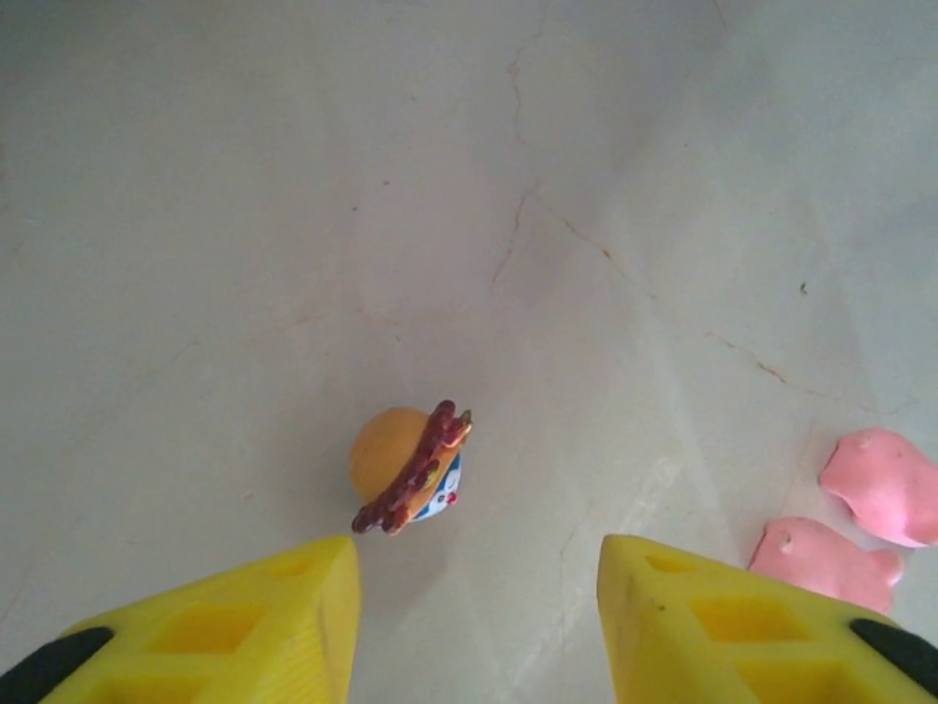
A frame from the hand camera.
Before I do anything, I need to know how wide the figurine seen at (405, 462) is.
Approximately 2.6 cm.
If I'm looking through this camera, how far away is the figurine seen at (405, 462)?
Approximately 13.2 cm.
